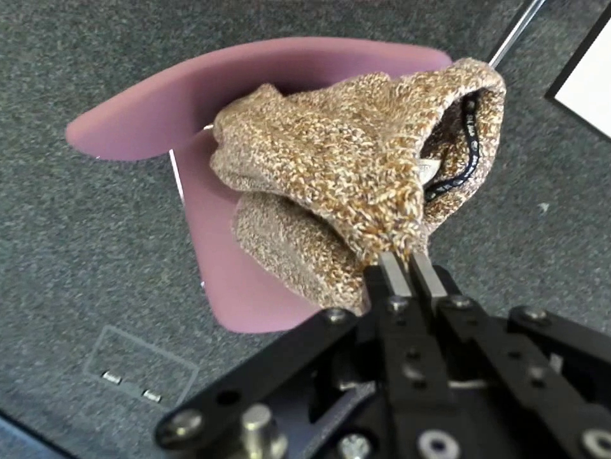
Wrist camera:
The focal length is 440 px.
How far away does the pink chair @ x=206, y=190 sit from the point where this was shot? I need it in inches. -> 33.3 inches
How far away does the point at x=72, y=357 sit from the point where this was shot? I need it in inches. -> 59.4 inches
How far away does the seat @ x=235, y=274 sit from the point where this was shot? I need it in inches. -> 35.0 inches
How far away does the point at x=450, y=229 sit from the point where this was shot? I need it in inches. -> 52.8 inches
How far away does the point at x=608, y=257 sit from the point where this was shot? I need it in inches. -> 53.4 inches
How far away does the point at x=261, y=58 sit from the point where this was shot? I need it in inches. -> 19.0 inches
